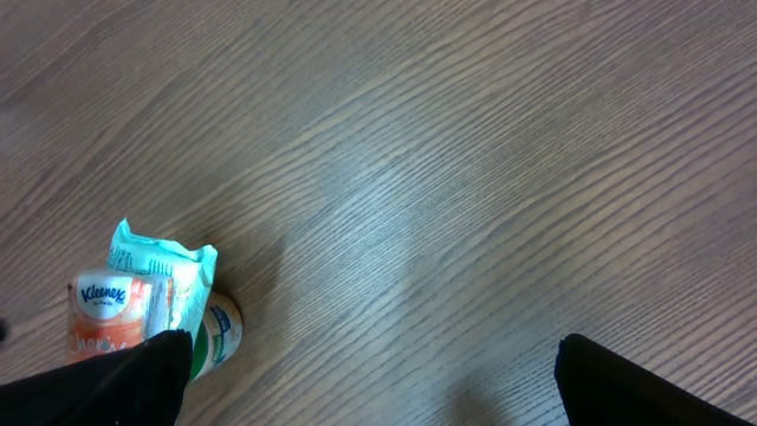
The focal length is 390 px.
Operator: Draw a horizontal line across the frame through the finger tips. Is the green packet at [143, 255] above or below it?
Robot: Above.
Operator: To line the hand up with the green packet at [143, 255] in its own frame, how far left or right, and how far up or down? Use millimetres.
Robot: 154 mm left and 60 mm down.
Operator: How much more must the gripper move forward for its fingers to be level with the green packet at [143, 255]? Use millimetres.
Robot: 144 mm.
